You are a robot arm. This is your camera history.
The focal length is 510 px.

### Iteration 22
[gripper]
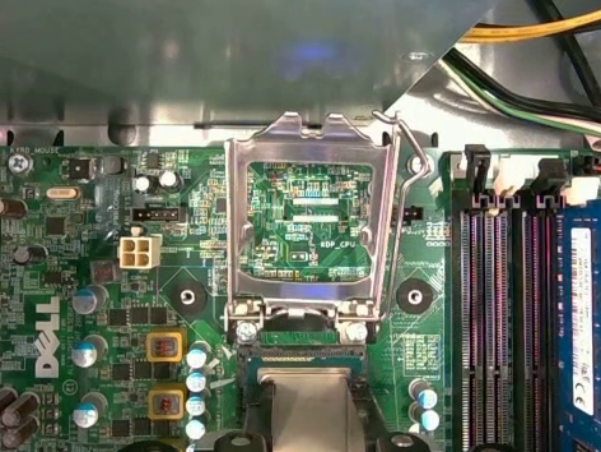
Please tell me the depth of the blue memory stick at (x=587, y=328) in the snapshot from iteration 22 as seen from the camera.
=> About 15.0 centimeters

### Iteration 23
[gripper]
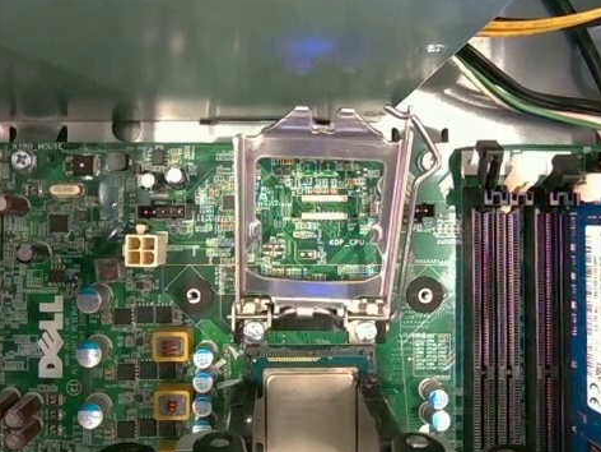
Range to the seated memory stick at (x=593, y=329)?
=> About 15.1 centimeters
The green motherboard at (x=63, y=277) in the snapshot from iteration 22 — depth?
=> About 16.5 centimeters

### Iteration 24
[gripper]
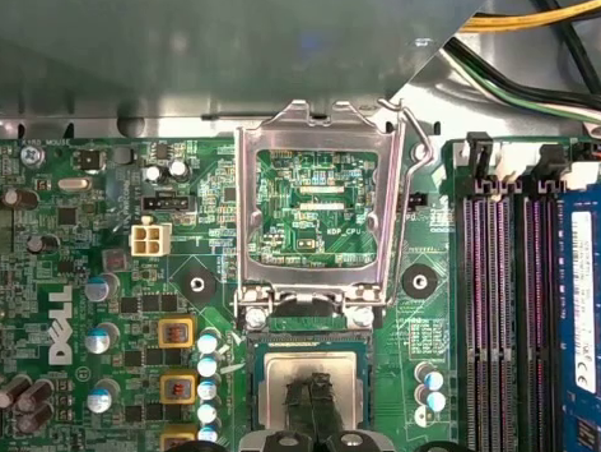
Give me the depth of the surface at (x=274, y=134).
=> About 14.3 centimeters
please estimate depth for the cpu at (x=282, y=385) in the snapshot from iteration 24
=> About 16.7 centimeters
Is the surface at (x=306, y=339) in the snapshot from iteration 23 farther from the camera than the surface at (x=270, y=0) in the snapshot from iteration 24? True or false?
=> True
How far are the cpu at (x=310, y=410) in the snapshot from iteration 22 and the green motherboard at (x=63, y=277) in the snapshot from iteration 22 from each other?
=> About 9.1 centimeters
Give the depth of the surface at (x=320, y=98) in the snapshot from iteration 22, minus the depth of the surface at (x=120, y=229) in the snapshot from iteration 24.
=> -2.9 centimeters
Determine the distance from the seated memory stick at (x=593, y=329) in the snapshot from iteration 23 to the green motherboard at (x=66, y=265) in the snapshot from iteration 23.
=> About 16.4 centimeters
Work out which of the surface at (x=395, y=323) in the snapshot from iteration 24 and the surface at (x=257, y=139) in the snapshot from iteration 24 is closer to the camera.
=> The surface at (x=257, y=139) in the snapshot from iteration 24
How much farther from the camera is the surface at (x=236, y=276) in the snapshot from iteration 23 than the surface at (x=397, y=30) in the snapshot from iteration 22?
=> 6.9 centimeters
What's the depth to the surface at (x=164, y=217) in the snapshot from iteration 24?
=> About 17.1 centimeters
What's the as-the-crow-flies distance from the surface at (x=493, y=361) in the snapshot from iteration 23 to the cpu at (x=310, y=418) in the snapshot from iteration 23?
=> About 6.1 centimeters
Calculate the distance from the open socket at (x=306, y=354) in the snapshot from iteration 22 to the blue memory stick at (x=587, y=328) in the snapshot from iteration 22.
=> About 8.3 centimeters
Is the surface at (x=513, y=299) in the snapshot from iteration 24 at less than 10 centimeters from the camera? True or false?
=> False
